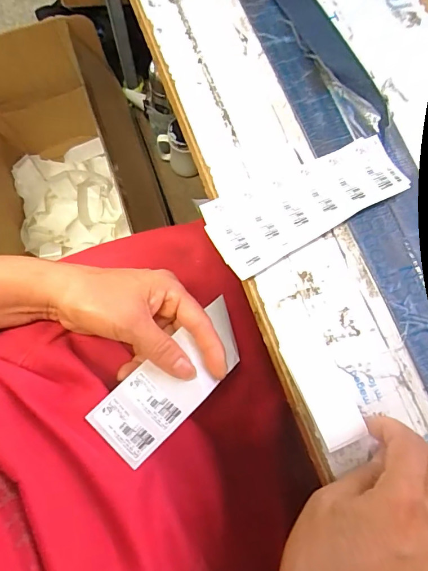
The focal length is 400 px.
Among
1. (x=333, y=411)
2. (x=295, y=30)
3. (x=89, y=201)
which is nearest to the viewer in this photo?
(x=333, y=411)

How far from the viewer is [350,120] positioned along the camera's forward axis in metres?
0.345

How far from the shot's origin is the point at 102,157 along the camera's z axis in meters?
1.125

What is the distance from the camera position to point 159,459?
11.51 inches

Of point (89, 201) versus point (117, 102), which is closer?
point (117, 102)

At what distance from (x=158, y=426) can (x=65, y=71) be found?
0.860 meters

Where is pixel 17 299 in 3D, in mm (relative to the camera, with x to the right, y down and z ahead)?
(-140, 10, 289)

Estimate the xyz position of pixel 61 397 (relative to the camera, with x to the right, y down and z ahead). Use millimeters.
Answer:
(-107, 78, 283)

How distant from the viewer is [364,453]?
279 mm

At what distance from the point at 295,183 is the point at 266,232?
48mm

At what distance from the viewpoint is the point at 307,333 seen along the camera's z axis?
0.301 meters

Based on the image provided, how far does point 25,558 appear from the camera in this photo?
0.637 feet

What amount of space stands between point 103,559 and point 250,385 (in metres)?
0.212

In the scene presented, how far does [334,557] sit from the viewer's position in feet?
0.654

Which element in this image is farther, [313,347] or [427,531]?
[313,347]

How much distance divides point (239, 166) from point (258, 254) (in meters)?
0.079

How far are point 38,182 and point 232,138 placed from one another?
2.938 feet

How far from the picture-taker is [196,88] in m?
0.355

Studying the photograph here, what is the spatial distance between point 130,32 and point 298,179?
722 millimetres

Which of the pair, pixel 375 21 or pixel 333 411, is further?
pixel 375 21

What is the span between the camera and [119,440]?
275 millimetres

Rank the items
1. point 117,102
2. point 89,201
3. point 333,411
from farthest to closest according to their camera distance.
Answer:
point 89,201, point 117,102, point 333,411

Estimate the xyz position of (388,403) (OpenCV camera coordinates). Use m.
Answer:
(0.125, 0.084, 0.290)
